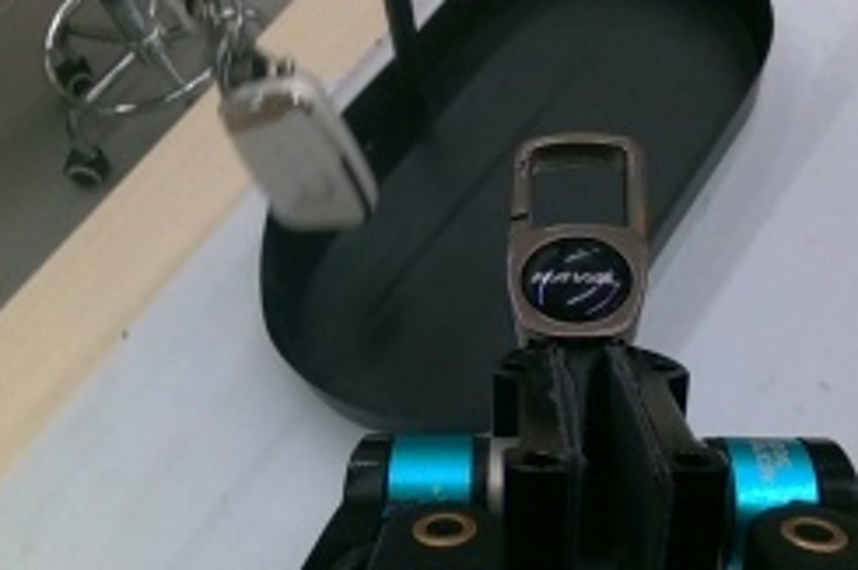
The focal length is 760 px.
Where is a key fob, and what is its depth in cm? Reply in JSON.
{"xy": [281, 120], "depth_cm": 24.9}
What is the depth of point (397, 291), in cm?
33.8
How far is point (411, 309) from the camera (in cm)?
33.5
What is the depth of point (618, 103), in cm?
37.4
